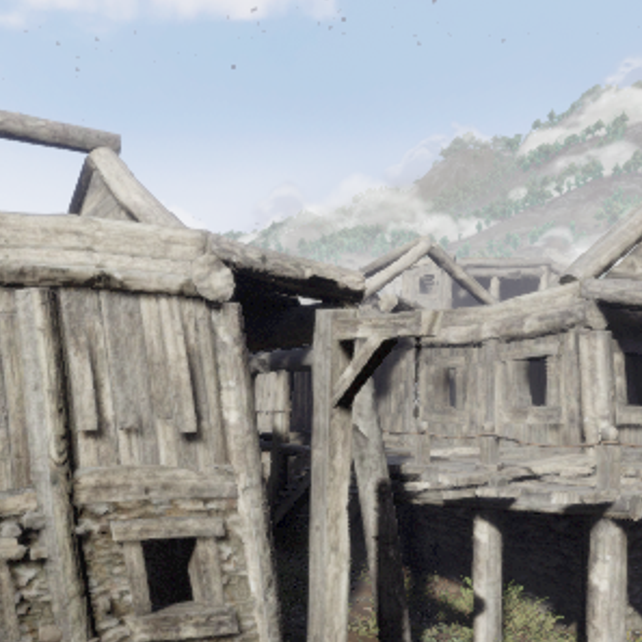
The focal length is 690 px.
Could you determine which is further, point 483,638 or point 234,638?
point 483,638

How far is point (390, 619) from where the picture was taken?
31.0ft

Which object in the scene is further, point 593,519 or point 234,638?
point 593,519

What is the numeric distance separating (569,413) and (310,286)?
19.3 ft

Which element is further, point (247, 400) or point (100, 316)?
point (247, 400)

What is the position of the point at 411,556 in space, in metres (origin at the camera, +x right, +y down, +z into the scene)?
(2.02, 5.45, 15.73)

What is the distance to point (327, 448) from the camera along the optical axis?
6.60m

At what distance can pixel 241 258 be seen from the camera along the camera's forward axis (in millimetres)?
8797

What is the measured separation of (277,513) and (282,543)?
2.54ft

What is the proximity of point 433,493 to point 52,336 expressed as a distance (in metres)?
7.14

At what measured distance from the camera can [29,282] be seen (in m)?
7.33

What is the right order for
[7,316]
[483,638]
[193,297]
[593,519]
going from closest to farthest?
[7,316] < [193,297] < [593,519] < [483,638]

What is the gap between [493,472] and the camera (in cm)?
1099

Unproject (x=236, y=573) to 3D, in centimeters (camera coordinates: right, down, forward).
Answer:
(-106, 317, 823)

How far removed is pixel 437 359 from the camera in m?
15.9

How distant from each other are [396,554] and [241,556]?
2405 mm

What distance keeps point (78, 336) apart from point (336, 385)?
120 inches

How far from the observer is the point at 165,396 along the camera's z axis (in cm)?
807

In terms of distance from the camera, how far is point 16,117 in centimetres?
1191

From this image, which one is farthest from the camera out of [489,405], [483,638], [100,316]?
[489,405]

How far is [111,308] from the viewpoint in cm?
787

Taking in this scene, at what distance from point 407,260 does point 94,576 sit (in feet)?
56.1

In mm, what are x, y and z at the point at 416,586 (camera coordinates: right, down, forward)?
(1820, 5252, 13379)
